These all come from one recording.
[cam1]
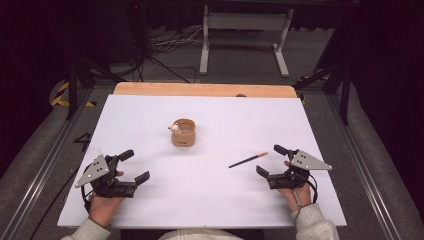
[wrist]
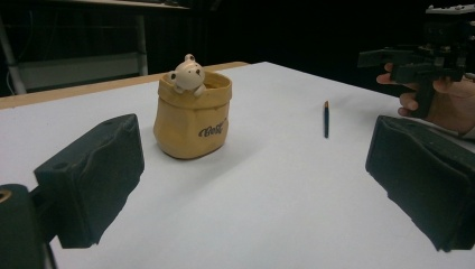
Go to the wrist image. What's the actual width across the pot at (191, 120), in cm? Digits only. 7.1
